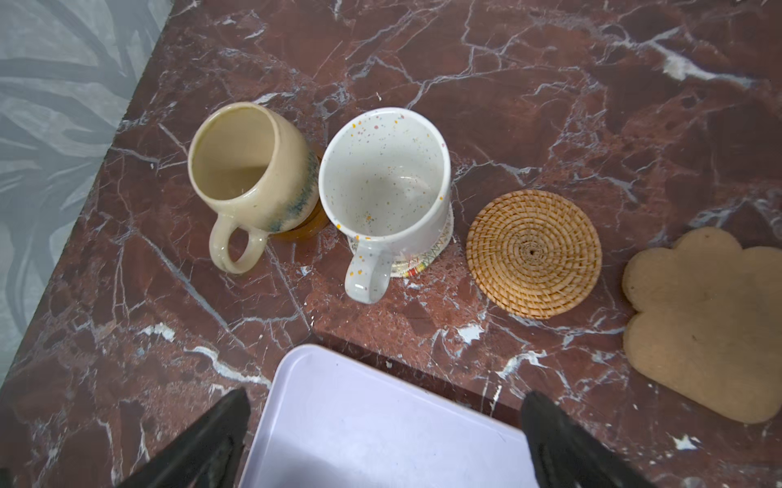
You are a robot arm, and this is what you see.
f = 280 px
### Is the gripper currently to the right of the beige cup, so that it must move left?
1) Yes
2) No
1

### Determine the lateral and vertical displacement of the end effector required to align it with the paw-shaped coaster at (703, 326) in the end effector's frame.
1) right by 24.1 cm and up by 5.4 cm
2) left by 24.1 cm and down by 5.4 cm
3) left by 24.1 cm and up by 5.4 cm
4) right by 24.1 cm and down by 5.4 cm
4

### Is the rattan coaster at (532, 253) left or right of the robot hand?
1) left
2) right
2

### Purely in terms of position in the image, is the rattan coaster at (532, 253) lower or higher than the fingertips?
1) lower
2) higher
2

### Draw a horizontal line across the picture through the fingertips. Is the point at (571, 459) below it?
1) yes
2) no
1

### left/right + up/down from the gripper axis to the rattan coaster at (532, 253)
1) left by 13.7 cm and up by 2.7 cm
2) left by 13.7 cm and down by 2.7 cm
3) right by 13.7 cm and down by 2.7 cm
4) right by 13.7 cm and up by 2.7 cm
3

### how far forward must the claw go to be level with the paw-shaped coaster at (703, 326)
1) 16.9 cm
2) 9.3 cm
2

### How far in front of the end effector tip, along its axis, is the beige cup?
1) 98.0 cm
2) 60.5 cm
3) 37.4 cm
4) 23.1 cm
4

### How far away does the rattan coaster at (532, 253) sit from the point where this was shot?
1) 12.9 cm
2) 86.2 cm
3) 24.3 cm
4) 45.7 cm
3

